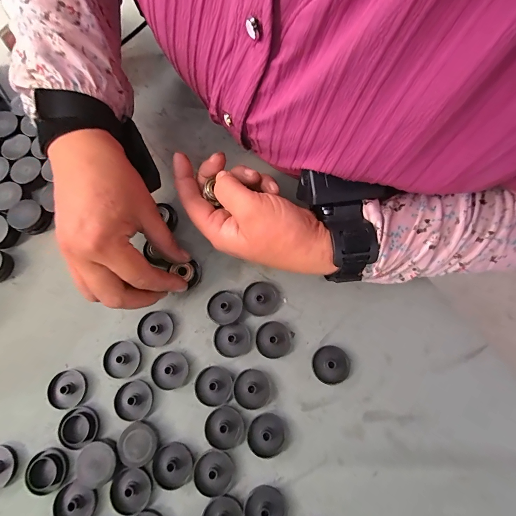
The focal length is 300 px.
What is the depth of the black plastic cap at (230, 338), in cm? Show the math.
Opposite edges: (213, 340), (251, 340)
Real size ≈ 3.5 cm
Size in the image = 251 - 213 = 38 px
Distance from the camera = focal length * real size / size in the image = 300 * 3.5 / 38 = 27.6 cm
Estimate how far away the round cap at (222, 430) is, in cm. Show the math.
Opposite edges: (224, 405), (224, 450)
Real size ≈ 3.9 cm
Size in the image = 450 - 405 = 45 px
Distance from the camera = focal length * real size / size in the image = 300 * 3.9 / 45 = 26.0 cm
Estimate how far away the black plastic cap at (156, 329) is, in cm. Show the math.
Opposite edges: (137, 328), (174, 328)
Real size ≈ 3.5 cm
Size in the image = 174 - 137 = 37 px
Distance from the camera = focal length * real size / size in the image = 300 * 3.5 / 37 = 28.4 cm
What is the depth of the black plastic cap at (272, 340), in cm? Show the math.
Opposite edges: (273, 321), (273, 358)
Real size ≈ 3.5 cm
Size in the image = 358 - 321 = 37 px
Distance from the camera = focal length * real size / size in the image = 300 * 3.5 / 37 = 28.4 cm
